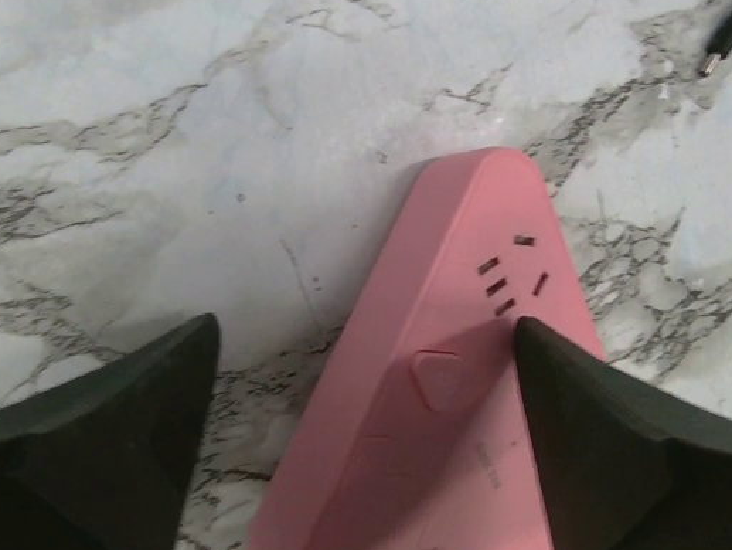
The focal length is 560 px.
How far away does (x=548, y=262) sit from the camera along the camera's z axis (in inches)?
6.06

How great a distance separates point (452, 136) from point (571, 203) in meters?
0.051

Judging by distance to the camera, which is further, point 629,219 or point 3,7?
point 629,219

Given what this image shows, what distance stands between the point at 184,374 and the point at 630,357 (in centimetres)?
16.3

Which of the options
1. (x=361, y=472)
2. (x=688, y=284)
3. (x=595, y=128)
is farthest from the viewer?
(x=688, y=284)

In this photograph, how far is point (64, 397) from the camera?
0.307ft

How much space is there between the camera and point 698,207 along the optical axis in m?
0.207

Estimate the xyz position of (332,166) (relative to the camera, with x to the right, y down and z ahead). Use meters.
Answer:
(-0.010, -0.033, 0.166)

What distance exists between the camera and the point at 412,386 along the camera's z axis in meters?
0.137

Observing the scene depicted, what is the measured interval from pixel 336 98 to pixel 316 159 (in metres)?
0.019

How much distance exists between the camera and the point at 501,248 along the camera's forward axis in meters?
0.146

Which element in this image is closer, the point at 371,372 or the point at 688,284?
the point at 371,372

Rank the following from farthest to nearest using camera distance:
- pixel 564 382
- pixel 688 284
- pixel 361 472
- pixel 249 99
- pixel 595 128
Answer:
pixel 688 284, pixel 595 128, pixel 249 99, pixel 361 472, pixel 564 382

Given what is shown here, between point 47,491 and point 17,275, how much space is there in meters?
0.089

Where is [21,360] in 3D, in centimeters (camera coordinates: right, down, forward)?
(-9.1, 2.3, 15.1)

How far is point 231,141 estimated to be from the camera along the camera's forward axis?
6.20 inches

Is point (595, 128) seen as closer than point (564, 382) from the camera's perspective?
No

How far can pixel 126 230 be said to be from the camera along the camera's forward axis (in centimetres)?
15.4

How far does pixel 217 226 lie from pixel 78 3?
0.066 meters

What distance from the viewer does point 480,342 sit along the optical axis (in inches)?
5.71

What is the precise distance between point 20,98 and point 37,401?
0.293 feet

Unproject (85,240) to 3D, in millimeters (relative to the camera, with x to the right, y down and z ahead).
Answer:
(-75, -9, 151)

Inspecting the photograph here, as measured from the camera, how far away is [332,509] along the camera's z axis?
0.430 feet
